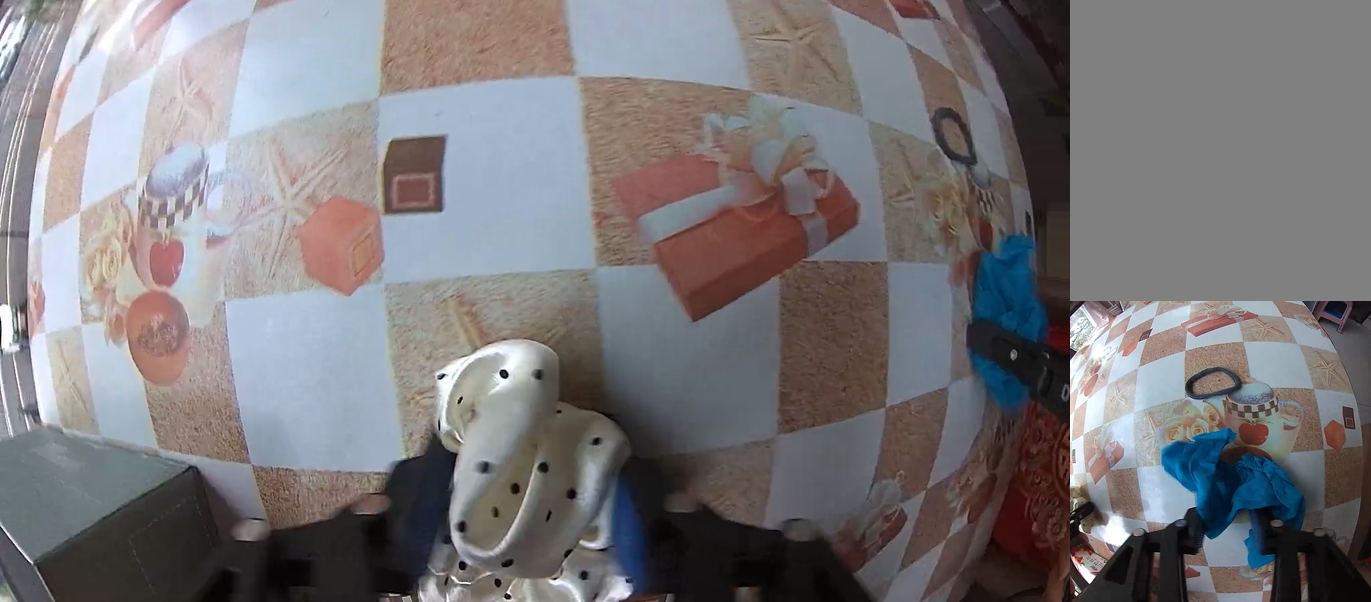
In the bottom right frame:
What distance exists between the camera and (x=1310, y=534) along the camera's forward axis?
6.0 centimetres

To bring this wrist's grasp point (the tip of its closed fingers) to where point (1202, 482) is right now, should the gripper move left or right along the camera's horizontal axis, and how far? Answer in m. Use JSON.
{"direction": "left", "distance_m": 0.020}

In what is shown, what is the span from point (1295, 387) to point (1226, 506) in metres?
0.125

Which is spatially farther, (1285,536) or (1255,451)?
(1255,451)

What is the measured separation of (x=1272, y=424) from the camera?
0.393ft

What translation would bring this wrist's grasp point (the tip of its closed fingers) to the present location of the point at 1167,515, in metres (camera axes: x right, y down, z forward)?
(-0.066, 0.023, 0.005)

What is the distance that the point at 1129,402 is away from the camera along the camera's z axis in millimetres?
139

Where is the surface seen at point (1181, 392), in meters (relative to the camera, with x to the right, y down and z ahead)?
(-0.039, -0.059, 0.131)

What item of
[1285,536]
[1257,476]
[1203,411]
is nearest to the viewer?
[1285,536]

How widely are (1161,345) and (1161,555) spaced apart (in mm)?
211

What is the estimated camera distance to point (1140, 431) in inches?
5.37

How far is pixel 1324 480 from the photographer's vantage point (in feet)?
0.367

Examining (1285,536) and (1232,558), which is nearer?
(1285,536)

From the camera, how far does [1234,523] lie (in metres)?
0.123

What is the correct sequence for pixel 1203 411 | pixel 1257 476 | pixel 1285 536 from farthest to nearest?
pixel 1203 411 → pixel 1257 476 → pixel 1285 536

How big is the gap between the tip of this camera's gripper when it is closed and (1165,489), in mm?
65

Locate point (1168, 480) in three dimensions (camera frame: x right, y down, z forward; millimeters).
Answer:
(-51, 27, 132)

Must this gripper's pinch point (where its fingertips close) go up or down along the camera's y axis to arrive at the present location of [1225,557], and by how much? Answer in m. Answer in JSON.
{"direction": "down", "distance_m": 0.070}

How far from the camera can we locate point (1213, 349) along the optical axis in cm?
12.7

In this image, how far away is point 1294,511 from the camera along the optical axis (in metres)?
0.087

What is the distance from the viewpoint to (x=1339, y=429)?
109 millimetres

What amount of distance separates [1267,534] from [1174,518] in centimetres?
10.0

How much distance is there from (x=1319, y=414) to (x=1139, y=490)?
0.206 m

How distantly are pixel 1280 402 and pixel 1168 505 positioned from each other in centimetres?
14.8

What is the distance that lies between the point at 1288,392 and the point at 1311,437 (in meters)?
0.047

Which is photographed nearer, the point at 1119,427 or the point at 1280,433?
the point at 1280,433

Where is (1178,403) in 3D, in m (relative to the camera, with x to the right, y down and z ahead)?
(-0.041, -0.048, 0.131)
